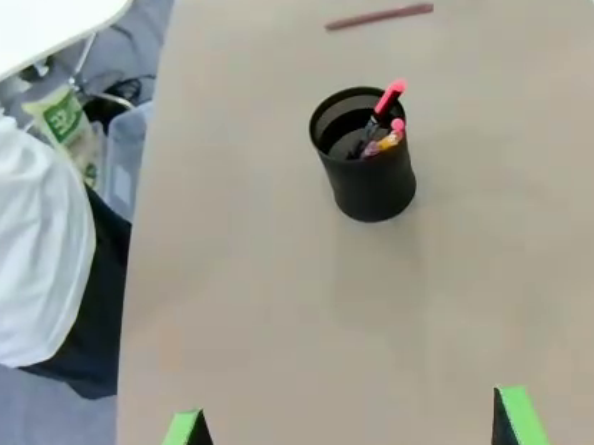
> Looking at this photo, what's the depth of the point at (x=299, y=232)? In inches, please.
20.2 in.
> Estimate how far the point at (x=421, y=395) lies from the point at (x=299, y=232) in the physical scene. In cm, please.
19.9 cm.
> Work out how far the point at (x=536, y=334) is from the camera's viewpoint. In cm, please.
39.9 cm.
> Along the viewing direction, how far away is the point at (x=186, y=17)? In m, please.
0.758 m.
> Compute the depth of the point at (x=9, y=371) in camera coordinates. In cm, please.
174.4 cm.
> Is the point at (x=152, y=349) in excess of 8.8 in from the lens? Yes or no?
Yes.
